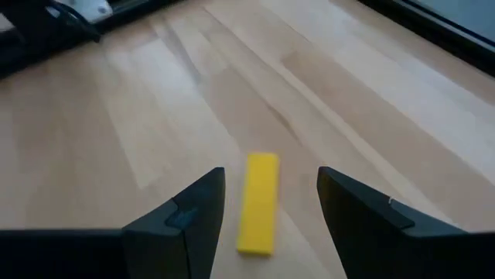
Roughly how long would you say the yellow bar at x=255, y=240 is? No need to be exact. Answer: I'd guess 8 cm.
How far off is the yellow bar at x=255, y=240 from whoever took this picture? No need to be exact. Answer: It's about 17 cm away.
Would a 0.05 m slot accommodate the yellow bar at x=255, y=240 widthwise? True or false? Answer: true
